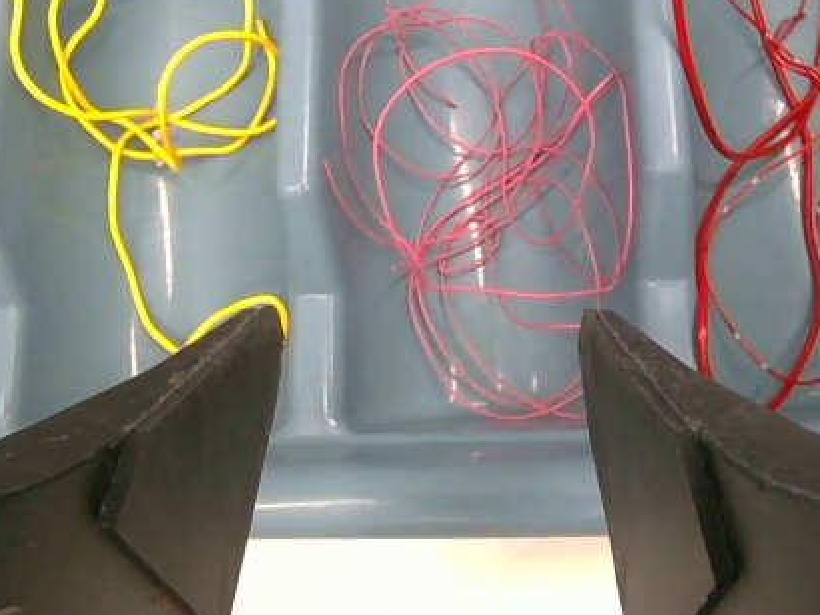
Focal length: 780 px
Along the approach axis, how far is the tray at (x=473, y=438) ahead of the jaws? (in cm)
About 3.0 cm
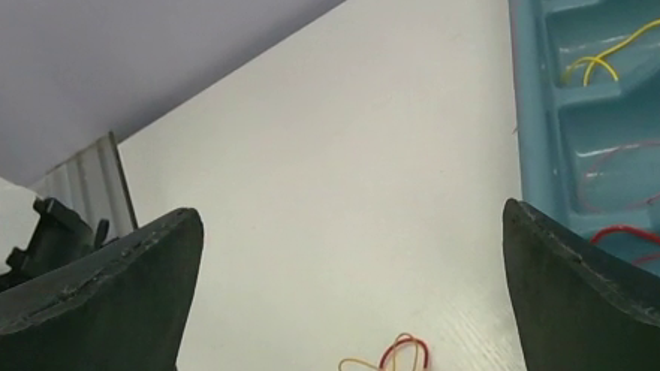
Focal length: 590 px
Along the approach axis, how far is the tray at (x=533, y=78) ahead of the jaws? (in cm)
About 23.7 cm
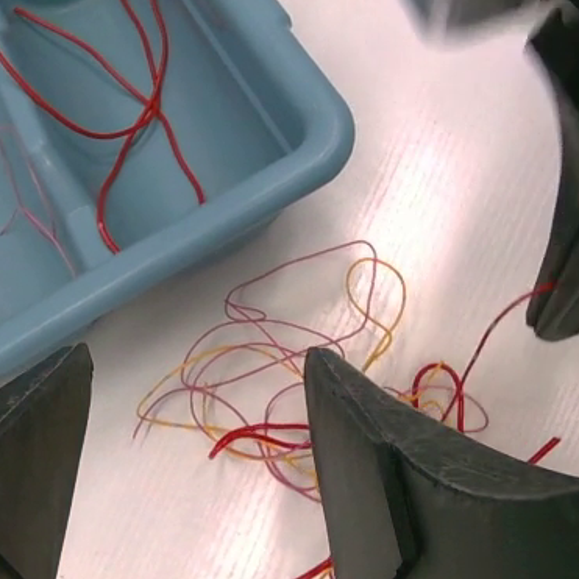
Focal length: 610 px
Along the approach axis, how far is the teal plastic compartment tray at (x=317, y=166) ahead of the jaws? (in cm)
About 12.3 cm
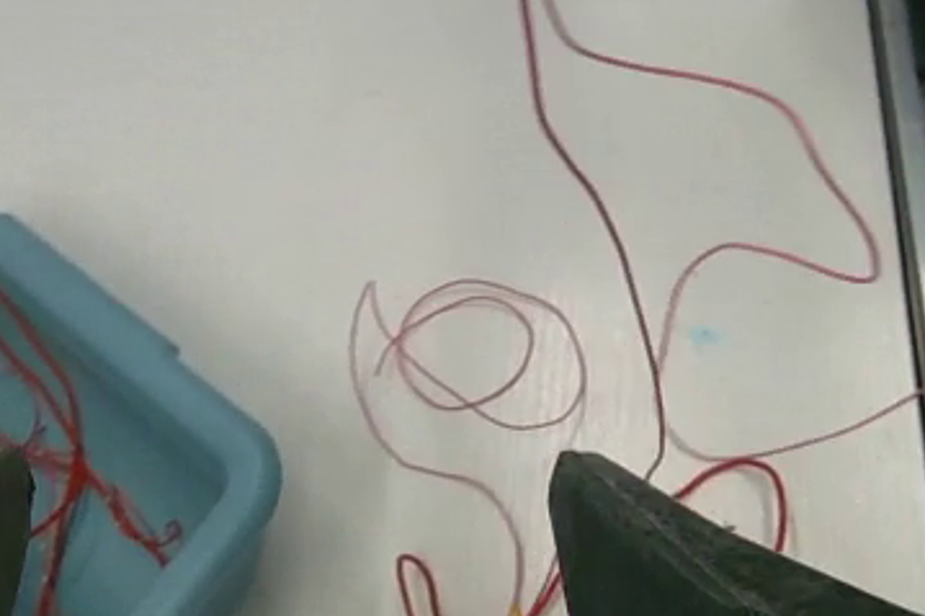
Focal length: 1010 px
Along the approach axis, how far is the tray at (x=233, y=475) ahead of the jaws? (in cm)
About 11.8 cm
